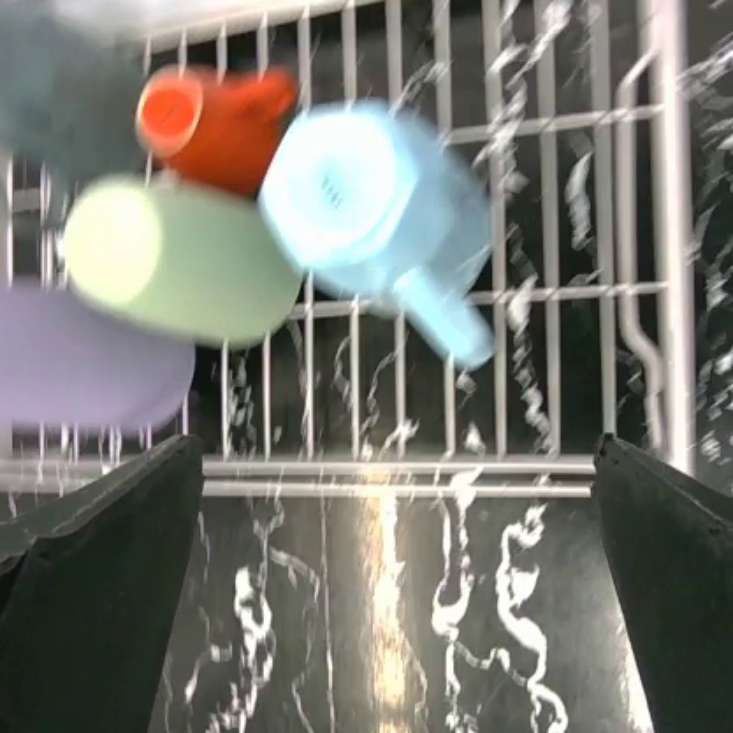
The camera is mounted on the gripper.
If the gripper moves 40cm in the direction it points, is it still short of the orange mug seen at (x=208, y=127), or not? (Y/N)
N
how much further does the gripper need to advance to be level with the light blue mug seen at (x=371, y=206)
Give it in cm.
~12.2cm
What is the distance between the camera and the pale green cup seen at (x=176, y=259)? Give it in cm.
~28.9cm
If the gripper were to line up with the orange mug seen at (x=208, y=127), would it shift left or right?
left
